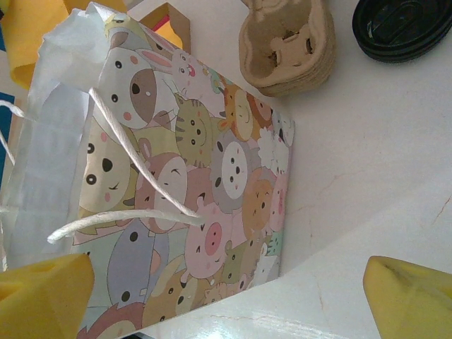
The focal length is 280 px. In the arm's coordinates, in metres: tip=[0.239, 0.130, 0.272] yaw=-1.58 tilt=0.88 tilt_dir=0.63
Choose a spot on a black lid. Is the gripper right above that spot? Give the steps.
Black lid: at (406, 28)
Spot straight below the gripper: (367, 240)
Gap right in the picture ≈ 0.061 m
Gap up in the picture ≈ 0.215 m
Picture right, in the arm's axes = (cos(yaw), sin(yaw)) = (cos(-1.58), sin(-1.58)) = (-0.009, -1.000)
Picture up, in the arm's axes = (-sin(yaw), cos(yaw)) = (1.000, -0.009)
Move = gap right * picture right + gap up * picture up = 0.061 * (-0.009, -1.000) + 0.215 * (1.000, -0.009) = (0.214, -0.063) m
Goal = tip + move = (0.239, 0.130) + (0.214, -0.063) = (0.453, 0.067) m
Distance to move = sqrt(0.214^2 + (-0.063)^2) = 0.223 m
Lined up (within 0.02 m)? 0.223 >= 0.02, so no
